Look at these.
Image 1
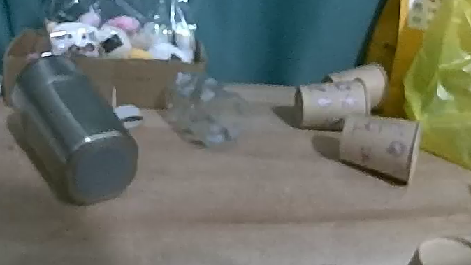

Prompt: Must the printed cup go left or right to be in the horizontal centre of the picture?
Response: left

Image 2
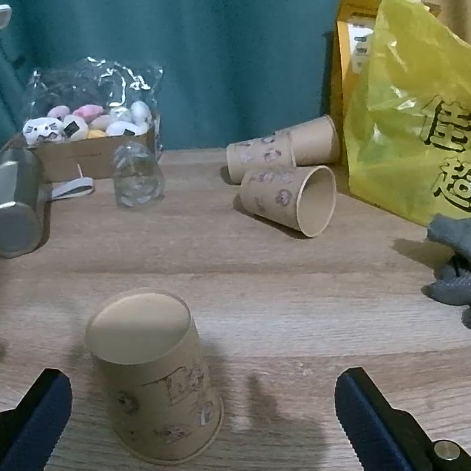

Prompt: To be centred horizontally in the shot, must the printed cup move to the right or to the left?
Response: right

